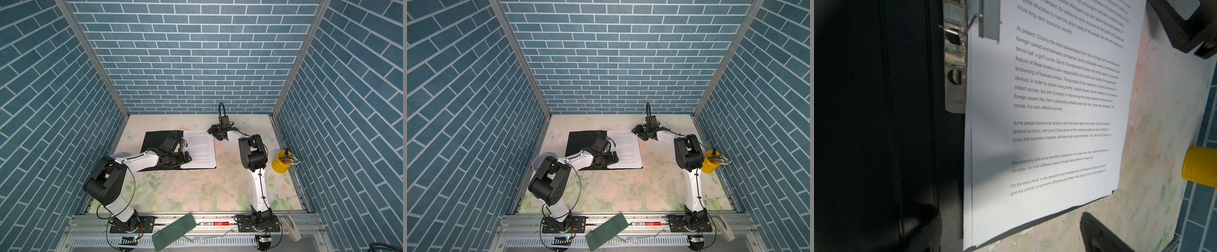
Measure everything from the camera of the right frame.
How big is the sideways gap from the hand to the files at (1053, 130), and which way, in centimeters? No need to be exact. Just about 4 centimeters right.
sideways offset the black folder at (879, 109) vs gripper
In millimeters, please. That's 67 millimeters left.
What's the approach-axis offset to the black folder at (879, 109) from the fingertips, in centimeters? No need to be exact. 1 centimeter in the pointing direction.
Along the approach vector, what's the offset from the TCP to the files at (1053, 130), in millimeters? I'd say 61 millimeters.
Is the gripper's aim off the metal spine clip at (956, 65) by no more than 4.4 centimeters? no
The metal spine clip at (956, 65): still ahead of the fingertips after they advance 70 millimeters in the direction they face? no
